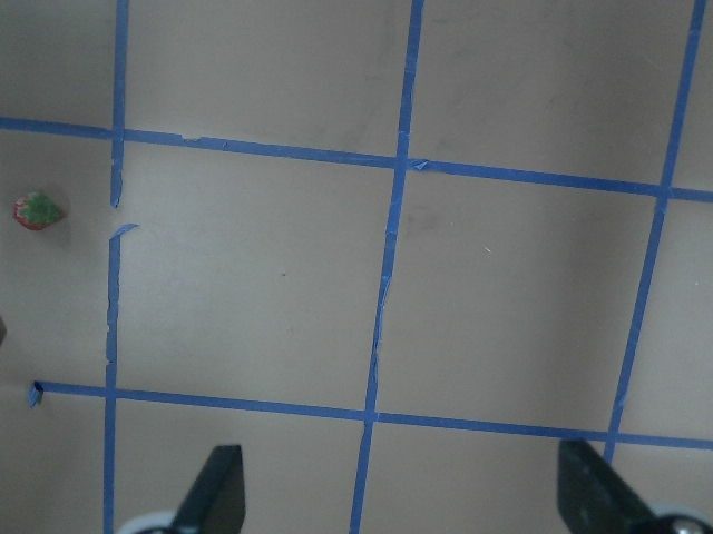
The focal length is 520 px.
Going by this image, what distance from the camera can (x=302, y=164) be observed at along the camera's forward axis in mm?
446

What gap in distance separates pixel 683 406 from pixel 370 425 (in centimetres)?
30.1

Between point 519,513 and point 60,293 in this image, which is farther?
point 519,513

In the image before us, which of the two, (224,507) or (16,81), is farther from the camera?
(16,81)

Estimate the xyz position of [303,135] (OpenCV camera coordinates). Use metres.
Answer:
(-0.047, -0.114, 0.442)

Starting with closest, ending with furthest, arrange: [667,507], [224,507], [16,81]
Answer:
1. [224,507]
2. [16,81]
3. [667,507]

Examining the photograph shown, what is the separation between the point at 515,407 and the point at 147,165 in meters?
0.400

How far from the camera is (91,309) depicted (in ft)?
1.531

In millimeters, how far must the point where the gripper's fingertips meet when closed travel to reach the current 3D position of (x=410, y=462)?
366

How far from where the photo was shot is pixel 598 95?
440 millimetres

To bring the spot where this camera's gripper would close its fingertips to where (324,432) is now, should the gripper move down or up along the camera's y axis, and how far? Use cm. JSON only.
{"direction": "down", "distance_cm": 9.8}

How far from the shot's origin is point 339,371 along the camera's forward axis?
0.482 meters

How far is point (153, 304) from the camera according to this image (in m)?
0.467

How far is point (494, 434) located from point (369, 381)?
13.2cm

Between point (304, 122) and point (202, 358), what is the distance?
9.15 inches

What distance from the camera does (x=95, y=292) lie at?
46.4cm

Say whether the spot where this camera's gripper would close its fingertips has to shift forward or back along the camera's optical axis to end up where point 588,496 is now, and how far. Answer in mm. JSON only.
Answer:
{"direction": "back", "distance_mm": 35}

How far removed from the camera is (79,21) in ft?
1.383

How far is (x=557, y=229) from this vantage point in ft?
1.512

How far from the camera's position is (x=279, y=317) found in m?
0.471

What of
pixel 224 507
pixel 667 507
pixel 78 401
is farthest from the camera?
pixel 667 507

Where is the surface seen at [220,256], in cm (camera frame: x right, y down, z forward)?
(-12.3, -1.1, 46.0)

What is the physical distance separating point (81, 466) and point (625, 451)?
526 millimetres

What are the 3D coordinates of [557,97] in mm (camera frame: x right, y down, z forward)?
(170, -146, 440)

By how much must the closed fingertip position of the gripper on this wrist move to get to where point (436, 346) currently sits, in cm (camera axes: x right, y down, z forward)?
(6.0, 1.4, 31.9)

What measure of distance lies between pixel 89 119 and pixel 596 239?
0.453 meters
